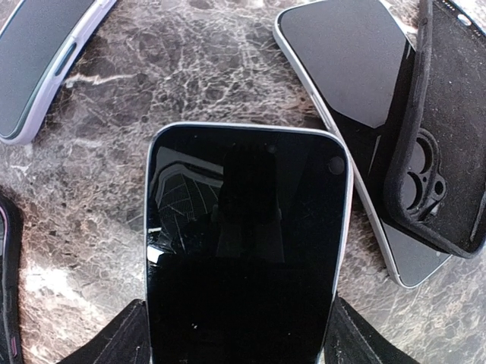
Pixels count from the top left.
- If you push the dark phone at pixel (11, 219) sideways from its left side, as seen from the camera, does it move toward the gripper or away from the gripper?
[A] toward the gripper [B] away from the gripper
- [A]
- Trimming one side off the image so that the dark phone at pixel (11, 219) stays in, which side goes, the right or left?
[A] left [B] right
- [B]
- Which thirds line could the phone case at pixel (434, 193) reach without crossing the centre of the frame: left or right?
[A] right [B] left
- [A]
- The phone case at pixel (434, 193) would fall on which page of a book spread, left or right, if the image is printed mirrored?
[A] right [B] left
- [B]
